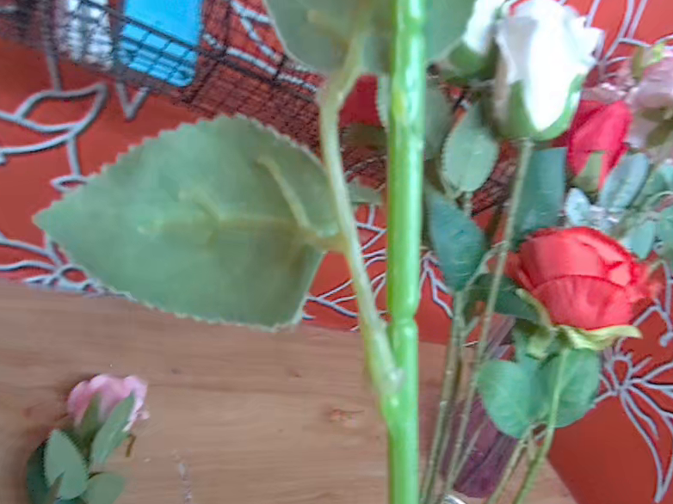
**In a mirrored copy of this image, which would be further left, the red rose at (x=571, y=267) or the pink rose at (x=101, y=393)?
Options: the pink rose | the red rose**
the red rose

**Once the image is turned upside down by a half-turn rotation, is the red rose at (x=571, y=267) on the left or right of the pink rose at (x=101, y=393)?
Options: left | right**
left

